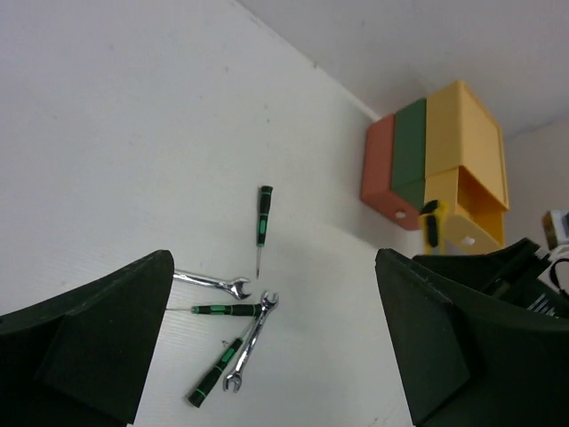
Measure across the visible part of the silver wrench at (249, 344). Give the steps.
Real size ≈ 12.2 cm
Opposite edges: (233, 383), (269, 300)
Size in pixels = sqrt((269 - 233)^2 + (383 - 300)^2) = 90 px
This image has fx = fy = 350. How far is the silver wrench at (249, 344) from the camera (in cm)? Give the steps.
Distance = focal length * real size / size in pixels = 350 * 12.2 / 90 = 47.4 cm
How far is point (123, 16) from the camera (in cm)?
47.3
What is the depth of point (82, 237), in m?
0.378
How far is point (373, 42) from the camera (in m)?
0.668
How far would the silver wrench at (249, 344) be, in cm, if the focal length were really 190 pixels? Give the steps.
Distance = focal length * real size / size in pixels = 190 * 12.2 / 90 = 25.8 cm
